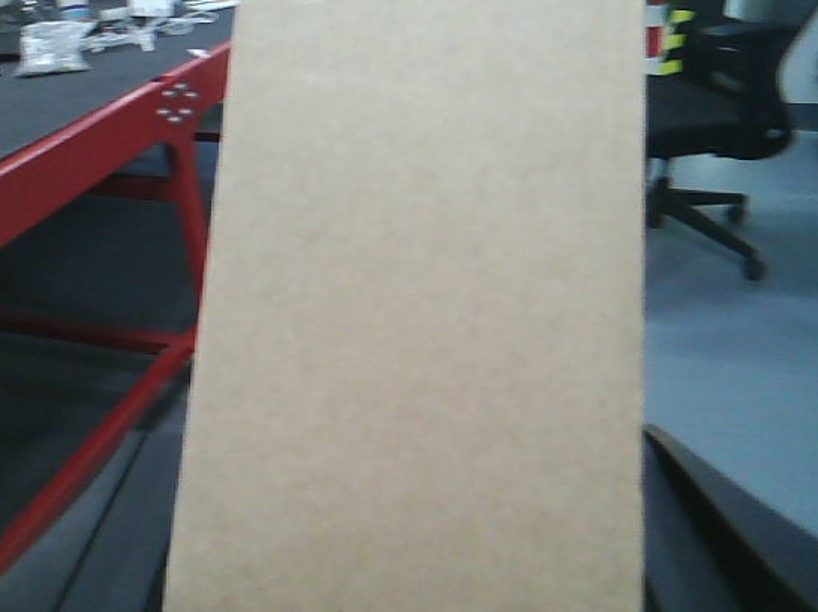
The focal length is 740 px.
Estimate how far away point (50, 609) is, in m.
0.072
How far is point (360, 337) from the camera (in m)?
0.082
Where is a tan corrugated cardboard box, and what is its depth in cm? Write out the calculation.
Location: (412, 317)
Edges: (204, 300), (641, 301)
Span in the image = sqrt((641 - 204)^2 + (301 - 300)^2) = 437 px
True span ≈ 4.9 cm
Distance from the camera = focal length * true span / span in the image = 740 * 4.9 / 437 = 8.3 cm
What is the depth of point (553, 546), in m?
0.077
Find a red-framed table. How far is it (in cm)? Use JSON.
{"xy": [38, 183], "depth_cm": 99.1}
